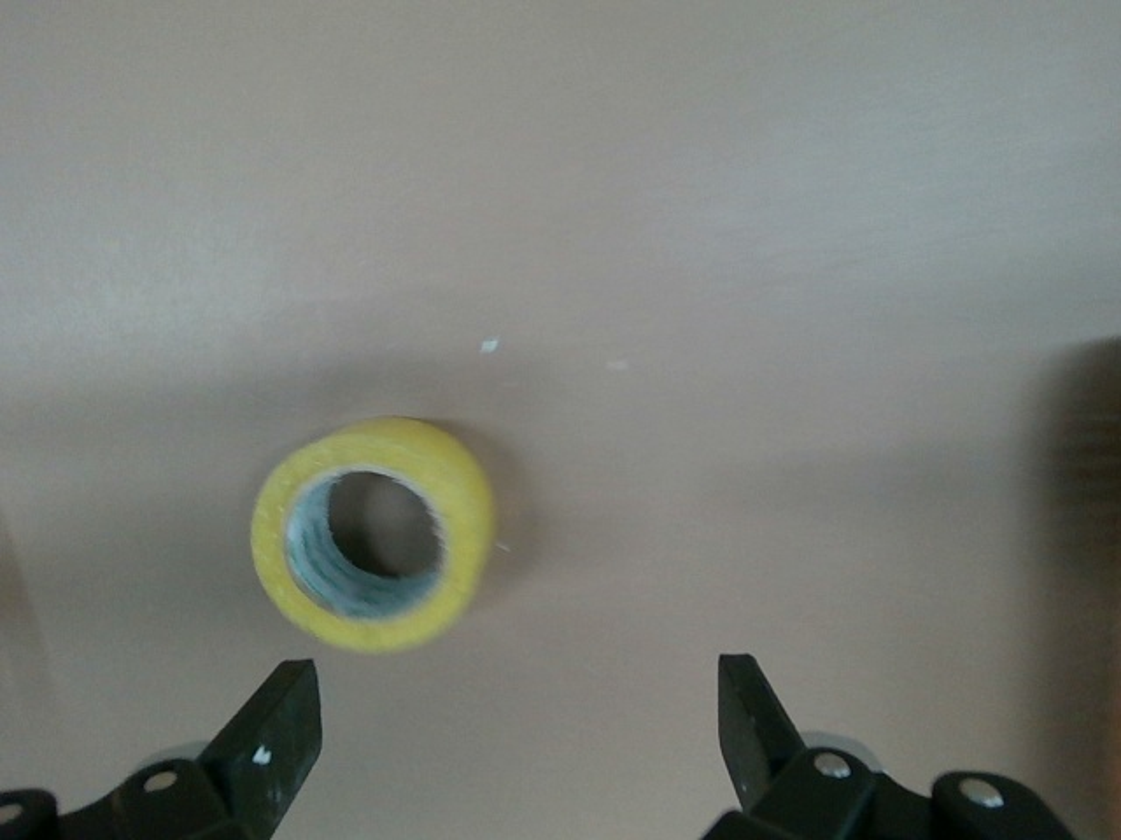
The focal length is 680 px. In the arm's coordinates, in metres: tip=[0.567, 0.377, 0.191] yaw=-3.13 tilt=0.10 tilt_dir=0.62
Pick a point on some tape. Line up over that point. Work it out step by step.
Tape: pixel (359, 611)
Spot straight below the gripper: (569, 475)
Gap right in the image ~ -0.098 m
Gap up in the image ~ -0.056 m
Image right, in the arm's axes = (cos(yaw), sin(yaw)) = (cos(-3.13), sin(-3.13)) = (-1.000, -0.012)
Image up, in the arm's axes = (-sin(yaw), cos(yaw)) = (0.012, -1.000)
Move = gap right * image right + gap up * image up = -0.098 * (-1.000, -0.012) + (-0.056) * (0.012, -1.000) = (0.097, 0.057) m
Goal = tip + move = (0.567, 0.377) + (0.097, 0.057) = (0.664, 0.434) m
Length of the move = sqrt(0.097**2 + 0.057**2) = 0.113 m
Lined up before moving (within 0.02 m)? 0.113 >= 0.02, so no
